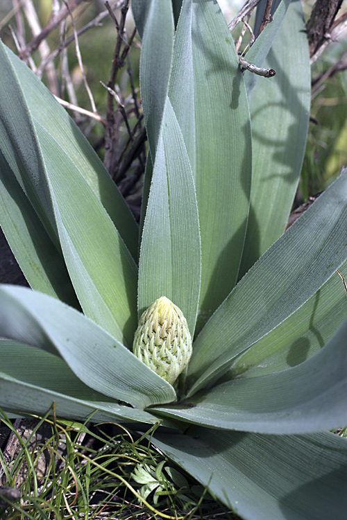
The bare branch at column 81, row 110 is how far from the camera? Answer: 64.0 centimetres.
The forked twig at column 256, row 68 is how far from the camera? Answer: 46.8 centimetres.
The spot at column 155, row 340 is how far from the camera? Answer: 44.8 centimetres.
